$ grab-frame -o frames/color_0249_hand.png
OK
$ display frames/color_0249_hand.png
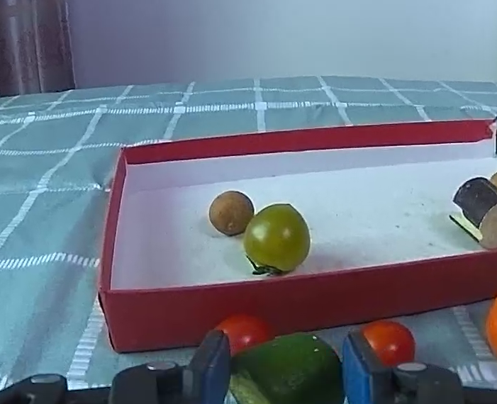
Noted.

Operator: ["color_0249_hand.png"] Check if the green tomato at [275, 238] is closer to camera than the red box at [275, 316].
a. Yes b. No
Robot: b. No
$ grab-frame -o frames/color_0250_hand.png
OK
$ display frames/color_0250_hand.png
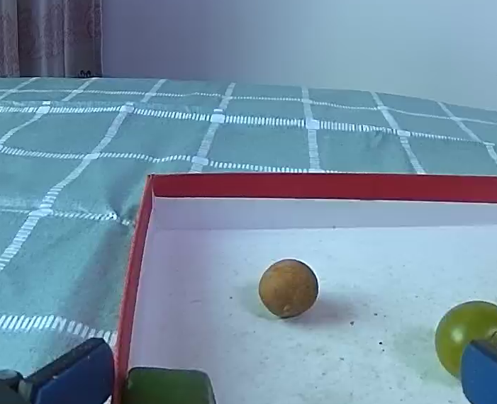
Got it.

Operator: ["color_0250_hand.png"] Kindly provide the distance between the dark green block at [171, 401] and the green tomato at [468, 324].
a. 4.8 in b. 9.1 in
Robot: a. 4.8 in
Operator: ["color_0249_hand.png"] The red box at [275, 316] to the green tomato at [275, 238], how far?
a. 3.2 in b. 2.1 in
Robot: b. 2.1 in
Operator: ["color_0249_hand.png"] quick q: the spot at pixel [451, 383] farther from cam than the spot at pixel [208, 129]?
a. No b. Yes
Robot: a. No
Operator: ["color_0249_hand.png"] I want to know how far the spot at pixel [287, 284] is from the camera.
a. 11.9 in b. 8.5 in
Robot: b. 8.5 in
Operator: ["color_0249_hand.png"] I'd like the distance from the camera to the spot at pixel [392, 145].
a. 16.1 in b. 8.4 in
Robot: a. 16.1 in
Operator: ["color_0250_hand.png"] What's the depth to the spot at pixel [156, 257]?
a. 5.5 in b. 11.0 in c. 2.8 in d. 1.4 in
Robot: b. 11.0 in
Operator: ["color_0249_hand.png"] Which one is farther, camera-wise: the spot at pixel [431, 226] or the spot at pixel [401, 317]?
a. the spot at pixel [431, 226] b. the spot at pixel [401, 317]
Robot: a. the spot at pixel [431, 226]
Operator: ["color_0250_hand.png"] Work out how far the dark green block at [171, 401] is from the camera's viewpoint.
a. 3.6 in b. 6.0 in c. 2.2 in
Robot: b. 6.0 in
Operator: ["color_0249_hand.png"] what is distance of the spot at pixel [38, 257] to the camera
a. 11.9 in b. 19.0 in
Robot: a. 11.9 in
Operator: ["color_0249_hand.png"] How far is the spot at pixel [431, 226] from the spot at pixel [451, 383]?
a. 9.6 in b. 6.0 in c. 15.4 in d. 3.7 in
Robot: a. 9.6 in
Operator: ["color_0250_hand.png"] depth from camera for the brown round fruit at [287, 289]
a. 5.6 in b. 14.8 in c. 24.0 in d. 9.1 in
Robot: d. 9.1 in
